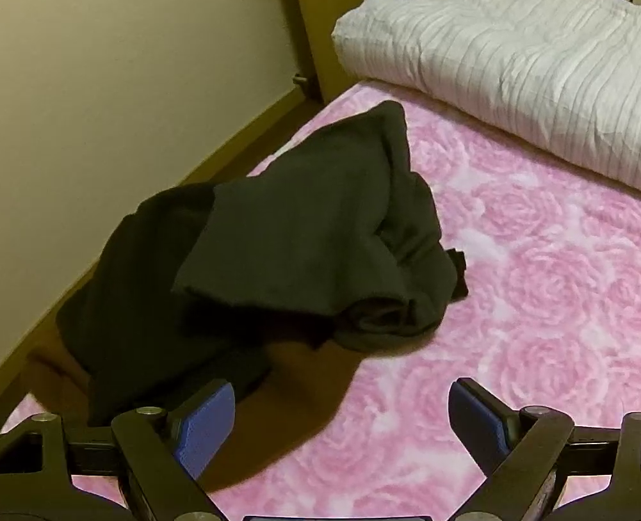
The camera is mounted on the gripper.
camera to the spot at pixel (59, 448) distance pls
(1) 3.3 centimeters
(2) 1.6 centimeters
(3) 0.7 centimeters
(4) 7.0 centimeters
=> 4
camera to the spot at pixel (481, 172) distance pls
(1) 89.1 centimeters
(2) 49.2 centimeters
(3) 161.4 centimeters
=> 2
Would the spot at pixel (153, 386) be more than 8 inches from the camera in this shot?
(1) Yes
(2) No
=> 1
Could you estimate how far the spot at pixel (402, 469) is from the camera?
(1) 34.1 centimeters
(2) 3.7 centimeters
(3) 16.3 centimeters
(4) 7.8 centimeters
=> 1
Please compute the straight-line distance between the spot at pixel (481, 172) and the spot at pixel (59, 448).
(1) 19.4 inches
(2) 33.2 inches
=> 1
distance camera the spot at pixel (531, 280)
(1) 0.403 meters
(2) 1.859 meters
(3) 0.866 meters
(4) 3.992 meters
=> 1
